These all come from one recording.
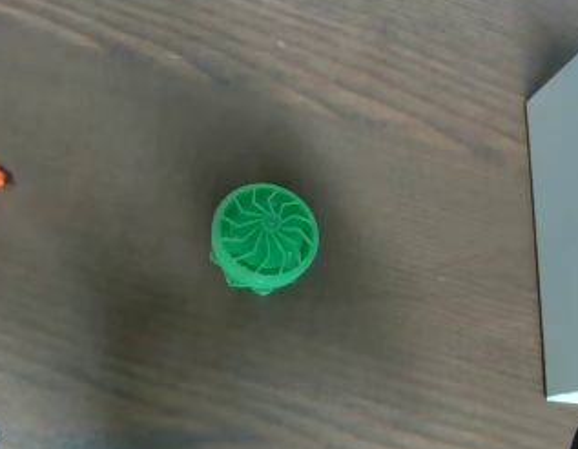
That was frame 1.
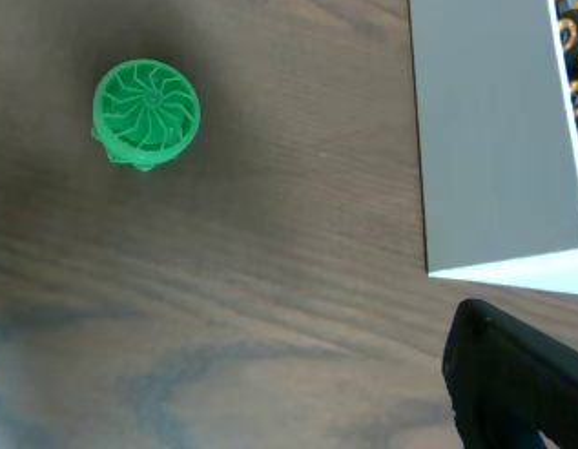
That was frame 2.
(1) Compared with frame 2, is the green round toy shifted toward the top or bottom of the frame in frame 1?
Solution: bottom
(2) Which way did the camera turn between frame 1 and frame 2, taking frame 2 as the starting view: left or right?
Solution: left
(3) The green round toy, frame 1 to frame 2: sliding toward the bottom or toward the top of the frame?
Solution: toward the top
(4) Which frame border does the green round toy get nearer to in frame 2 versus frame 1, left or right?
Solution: left
